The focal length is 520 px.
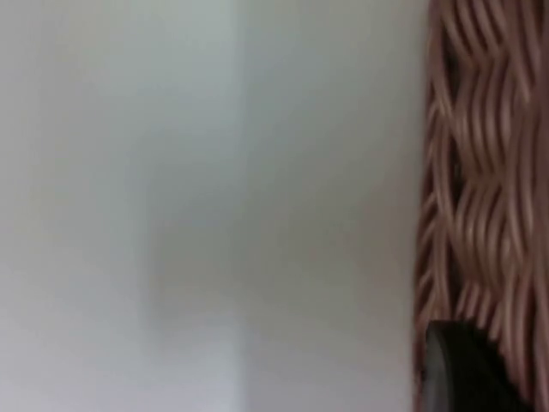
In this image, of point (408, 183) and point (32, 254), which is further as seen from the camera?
point (408, 183)

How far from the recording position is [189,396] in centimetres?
13.8

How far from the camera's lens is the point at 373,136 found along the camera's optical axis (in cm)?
14.6

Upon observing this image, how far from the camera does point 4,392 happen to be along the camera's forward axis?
4.89 inches

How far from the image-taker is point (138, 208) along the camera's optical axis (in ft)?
0.423

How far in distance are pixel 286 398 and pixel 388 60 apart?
98 mm

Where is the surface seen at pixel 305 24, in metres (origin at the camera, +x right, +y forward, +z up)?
(0.007, 0.137, 0.049)

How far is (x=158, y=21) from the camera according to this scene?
126 mm

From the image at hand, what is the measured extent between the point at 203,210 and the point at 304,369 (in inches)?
2.10

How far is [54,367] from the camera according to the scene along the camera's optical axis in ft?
0.417

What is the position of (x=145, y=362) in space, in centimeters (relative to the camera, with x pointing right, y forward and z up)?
(-3.3, 13.4, -3.7)

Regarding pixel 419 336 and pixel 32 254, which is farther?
pixel 419 336

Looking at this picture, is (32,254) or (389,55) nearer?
(32,254)

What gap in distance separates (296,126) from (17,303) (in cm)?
8.0

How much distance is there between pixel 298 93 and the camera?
0.138 m

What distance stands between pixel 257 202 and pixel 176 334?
40 millimetres

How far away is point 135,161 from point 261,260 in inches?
1.61

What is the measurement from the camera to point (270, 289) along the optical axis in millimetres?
142

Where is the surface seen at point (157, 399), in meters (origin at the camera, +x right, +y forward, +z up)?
(-0.031, 0.136, -0.047)

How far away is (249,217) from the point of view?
0.138 meters

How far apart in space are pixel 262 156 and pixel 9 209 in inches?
2.40
